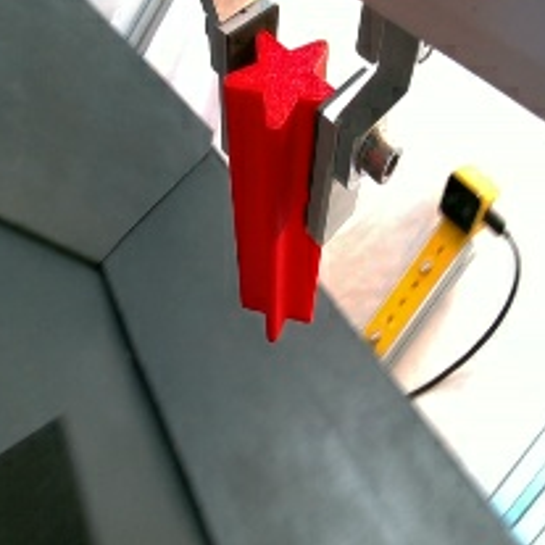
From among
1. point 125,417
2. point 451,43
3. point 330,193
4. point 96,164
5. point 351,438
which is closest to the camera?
point 451,43

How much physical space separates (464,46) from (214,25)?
0.263 feet

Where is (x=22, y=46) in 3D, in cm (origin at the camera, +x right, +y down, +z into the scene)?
(-23.5, -15.9, 37.1)

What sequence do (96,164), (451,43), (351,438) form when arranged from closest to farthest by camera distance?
1. (451,43)
2. (351,438)
3. (96,164)

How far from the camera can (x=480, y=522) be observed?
32.6cm

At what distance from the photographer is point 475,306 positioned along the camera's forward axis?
471mm

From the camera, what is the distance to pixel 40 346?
303 mm

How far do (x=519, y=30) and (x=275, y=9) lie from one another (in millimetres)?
86

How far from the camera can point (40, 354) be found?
0.298 metres

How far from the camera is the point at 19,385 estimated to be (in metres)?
0.265

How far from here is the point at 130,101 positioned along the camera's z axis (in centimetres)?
47.5

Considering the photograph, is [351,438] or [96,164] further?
[96,164]

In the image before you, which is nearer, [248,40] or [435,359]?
[248,40]

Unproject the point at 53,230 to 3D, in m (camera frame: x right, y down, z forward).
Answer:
(-0.214, -0.031, 0.394)

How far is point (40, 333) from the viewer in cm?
31.2

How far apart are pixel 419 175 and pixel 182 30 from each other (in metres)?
0.591

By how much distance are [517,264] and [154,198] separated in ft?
1.312

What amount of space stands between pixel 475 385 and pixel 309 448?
0.701 ft

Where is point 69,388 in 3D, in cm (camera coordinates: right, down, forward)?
(-14.9, 6.4, 29.9)

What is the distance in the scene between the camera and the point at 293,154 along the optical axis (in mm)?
121

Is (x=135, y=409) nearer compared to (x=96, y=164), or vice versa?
(x=135, y=409)

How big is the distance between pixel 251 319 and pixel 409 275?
185 millimetres

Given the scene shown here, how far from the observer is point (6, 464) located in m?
0.205
